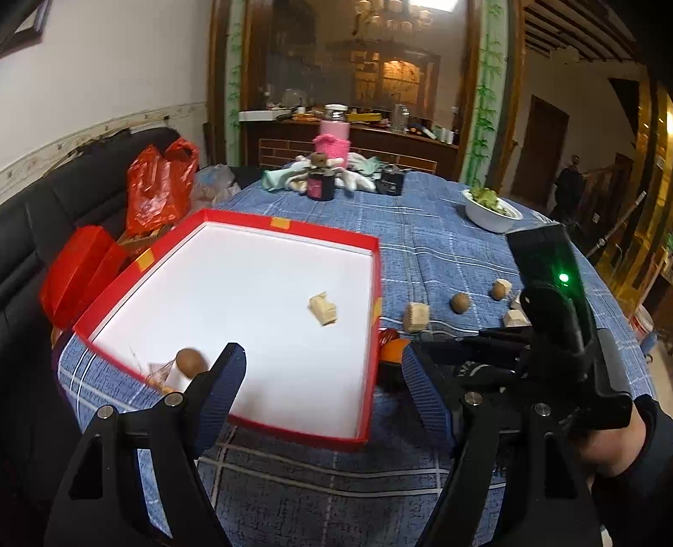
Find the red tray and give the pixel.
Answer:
(374, 295)

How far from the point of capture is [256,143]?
1.13 meters

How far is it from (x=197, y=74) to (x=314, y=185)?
135.4 centimetres

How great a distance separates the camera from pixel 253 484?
0.324 feet

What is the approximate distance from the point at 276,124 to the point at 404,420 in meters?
1.23

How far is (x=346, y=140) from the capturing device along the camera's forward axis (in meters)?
0.48

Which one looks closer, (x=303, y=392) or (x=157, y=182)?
(x=303, y=392)

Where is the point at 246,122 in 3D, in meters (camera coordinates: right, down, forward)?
(-0.428, -0.735, 1.063)

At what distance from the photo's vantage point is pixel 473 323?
229 mm

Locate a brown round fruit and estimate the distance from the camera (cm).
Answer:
(190, 361), 14.0 cm

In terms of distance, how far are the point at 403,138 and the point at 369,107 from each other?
0.37 metres

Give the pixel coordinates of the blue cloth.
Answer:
(438, 252)

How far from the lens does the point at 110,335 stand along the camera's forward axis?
0.15 meters

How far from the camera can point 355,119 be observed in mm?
1043

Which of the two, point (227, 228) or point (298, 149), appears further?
point (298, 149)

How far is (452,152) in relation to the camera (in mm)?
984

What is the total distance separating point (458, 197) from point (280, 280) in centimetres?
48.6

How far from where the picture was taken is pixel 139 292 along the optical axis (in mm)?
194

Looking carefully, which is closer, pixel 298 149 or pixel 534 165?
pixel 298 149

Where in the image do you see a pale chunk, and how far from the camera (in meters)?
(323,310), 0.195 meters

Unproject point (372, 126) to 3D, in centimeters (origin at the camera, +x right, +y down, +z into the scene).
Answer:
(16.9, -66.6, 104.7)
